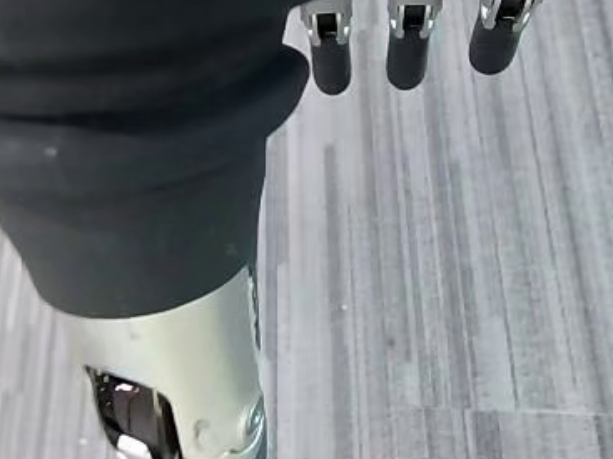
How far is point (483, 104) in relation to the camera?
612 millimetres

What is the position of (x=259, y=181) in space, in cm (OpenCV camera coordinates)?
(-0.6, -0.6, 6.3)

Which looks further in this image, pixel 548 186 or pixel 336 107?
pixel 336 107

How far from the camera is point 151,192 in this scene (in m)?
0.052

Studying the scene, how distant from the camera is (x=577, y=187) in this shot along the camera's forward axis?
53.5 cm

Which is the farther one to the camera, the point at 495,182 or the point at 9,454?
the point at 9,454

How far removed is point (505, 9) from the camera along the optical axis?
0.129 metres

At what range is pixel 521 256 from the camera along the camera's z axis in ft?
1.849

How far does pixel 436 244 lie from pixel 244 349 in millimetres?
575

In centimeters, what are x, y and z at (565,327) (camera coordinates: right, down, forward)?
(27.3, 10.3, 53.0)

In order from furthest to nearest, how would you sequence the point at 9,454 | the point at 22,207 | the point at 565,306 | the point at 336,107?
the point at 9,454, the point at 336,107, the point at 565,306, the point at 22,207

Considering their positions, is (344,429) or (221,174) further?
(344,429)

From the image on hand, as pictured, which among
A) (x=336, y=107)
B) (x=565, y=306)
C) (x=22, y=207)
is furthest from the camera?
(x=336, y=107)

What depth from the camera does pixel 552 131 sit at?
0.557 m

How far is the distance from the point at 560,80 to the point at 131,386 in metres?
0.609

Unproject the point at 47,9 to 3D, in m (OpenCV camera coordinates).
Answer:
(-0.020, -0.017, 0.040)

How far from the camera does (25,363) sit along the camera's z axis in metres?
1.229

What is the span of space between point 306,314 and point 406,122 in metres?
0.312

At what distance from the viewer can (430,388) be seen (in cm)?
61.3

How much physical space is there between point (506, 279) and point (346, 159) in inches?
11.32

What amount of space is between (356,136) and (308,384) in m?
0.362

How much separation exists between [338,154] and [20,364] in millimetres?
966

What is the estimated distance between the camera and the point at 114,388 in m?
0.074
